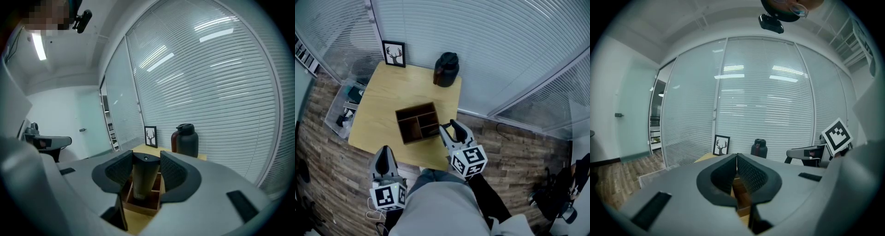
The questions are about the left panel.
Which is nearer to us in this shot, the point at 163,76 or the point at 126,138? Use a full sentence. Between the point at 163,76 and the point at 126,138, the one more in the foreground is the point at 163,76.
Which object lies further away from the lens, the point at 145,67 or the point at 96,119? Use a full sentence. Of the point at 145,67 and the point at 96,119, the more remote from the camera is the point at 96,119.
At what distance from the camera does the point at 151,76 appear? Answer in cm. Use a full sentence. The camera is separated from the point at 151,76 by 56.1 centimeters.
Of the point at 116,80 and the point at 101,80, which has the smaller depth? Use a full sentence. The nearer to the camera, of the point at 116,80 and the point at 101,80, is the point at 116,80.
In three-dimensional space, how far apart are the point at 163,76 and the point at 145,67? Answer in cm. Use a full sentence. The direct distance between the point at 163,76 and the point at 145,67 works out to 24.1 centimeters.
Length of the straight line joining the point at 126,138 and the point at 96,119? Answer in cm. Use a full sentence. Measured point to point, the point at 126,138 and the point at 96,119 are 165.6 centimeters apart.
